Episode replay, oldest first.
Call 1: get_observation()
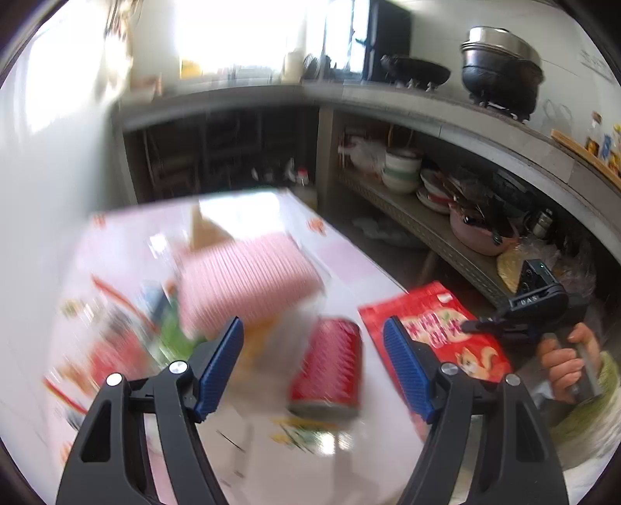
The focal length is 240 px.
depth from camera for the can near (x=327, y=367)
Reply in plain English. That's 18.3 cm.
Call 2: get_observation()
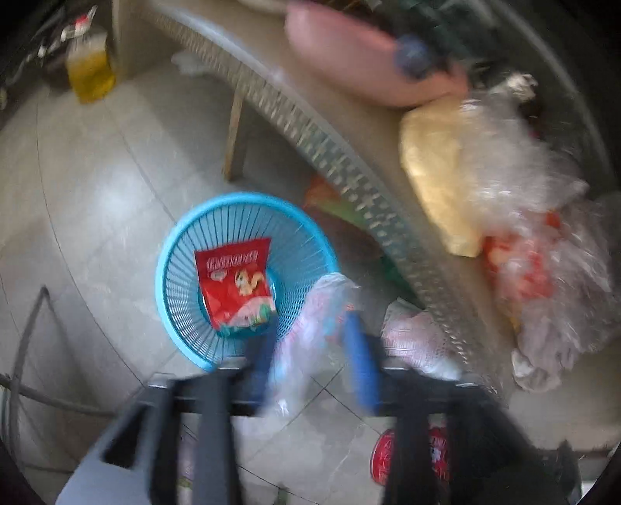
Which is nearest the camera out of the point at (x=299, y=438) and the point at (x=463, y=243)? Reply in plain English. The point at (x=463, y=243).
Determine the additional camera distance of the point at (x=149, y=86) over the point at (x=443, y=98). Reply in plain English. About 28.0 cm further away.
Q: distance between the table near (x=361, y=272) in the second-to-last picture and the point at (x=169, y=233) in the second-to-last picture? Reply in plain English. ~37.9 cm
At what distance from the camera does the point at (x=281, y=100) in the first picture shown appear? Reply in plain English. The point at (x=281, y=100) in the first picture shown sits about 100.1 cm away.
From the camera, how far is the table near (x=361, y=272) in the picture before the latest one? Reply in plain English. Somewhere near 37.5 cm.
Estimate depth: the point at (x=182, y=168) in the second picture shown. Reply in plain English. About 49.1 cm.
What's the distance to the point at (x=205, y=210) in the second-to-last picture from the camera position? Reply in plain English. About 50.2 cm from the camera.
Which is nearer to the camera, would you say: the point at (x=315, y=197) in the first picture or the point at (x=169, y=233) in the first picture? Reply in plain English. The point at (x=169, y=233) in the first picture is closest.
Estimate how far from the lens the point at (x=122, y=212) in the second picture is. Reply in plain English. Approximately 41.5 cm.
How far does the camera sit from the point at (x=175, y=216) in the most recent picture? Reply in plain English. Estimated at 46.8 cm.
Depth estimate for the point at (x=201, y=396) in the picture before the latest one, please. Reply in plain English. It's roughly 6.2 cm from the lens.
